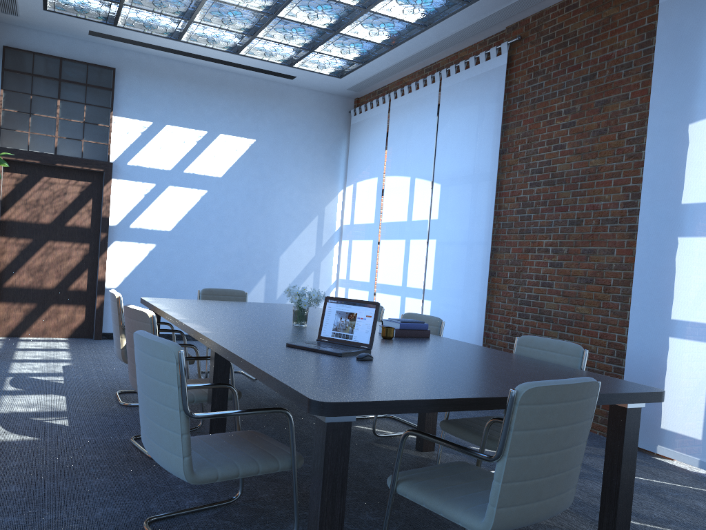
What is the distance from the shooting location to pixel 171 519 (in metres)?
2.92

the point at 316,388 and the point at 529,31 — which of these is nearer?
the point at 316,388

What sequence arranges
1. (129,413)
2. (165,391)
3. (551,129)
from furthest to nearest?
(551,129), (129,413), (165,391)

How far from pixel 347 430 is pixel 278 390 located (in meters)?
0.34

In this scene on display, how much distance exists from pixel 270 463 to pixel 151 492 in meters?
0.95

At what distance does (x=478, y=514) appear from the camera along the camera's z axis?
2.26 meters

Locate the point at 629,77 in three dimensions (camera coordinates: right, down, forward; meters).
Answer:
(2.34, -1.79, 5.17)

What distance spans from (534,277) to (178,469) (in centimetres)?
446

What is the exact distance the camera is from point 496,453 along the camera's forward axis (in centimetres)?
213

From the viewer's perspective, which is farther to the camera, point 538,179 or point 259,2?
point 259,2

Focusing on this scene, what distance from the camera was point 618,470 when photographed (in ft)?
9.43

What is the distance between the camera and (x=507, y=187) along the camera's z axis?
256 inches

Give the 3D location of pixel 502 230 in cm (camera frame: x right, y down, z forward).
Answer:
(159, -62, 653)

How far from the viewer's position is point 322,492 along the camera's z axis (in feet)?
7.14

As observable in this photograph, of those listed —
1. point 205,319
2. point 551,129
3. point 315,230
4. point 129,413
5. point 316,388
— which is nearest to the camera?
point 316,388

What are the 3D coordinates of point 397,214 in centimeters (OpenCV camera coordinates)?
(61, -102, 837)

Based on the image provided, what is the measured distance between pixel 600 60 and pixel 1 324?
769 cm

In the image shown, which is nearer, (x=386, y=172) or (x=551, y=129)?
(x=551, y=129)

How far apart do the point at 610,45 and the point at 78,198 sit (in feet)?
22.1

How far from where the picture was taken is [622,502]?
2.88 m

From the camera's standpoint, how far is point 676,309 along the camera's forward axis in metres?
4.59

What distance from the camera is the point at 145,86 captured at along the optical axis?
8.53 metres

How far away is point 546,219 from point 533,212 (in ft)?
0.65
